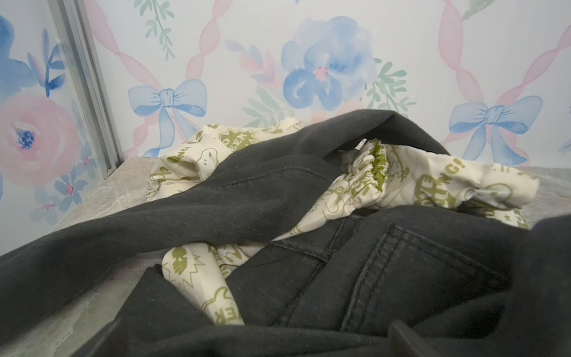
the surface at (415, 309) depth estimate - 5.7 inches
point-to-point distance the surface at (479, 222)–the surface at (210, 337) - 6.3 inches
straight-line distance the surface at (415, 309) to the surface at (75, 128) - 20.3 inches
estimated depth of the surface at (479, 222) - 6.6 inches
camera range to the surface at (327, 279) - 6.3 inches
the surface at (268, 210) ↔ the surface at (327, 279) distance - 2.7 inches
camera-to-surface at (268, 210) distance - 8.2 inches
